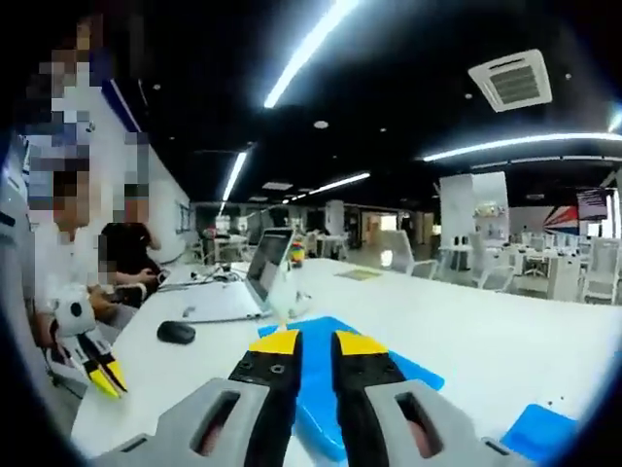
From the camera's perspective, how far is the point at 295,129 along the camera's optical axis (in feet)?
10.055

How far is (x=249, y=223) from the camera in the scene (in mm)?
5238

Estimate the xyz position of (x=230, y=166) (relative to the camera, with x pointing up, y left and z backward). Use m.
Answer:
(1.639, 2.078, -4.437)

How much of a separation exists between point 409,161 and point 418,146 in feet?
2.248

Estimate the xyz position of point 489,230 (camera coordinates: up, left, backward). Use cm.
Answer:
(8.5, -300.2, -264.2)

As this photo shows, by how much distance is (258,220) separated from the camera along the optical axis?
5251mm

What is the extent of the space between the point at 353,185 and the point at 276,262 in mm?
4668

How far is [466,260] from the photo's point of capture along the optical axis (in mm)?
3519

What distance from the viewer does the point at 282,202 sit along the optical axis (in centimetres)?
534.0

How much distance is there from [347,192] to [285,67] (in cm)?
366.7

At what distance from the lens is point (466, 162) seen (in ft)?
11.461

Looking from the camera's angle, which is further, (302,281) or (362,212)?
(362,212)

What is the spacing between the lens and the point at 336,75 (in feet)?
5.803

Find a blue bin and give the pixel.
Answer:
(321, 383)

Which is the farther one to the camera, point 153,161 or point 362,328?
point 153,161

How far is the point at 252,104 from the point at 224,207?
3741 millimetres

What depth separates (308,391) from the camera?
207 millimetres
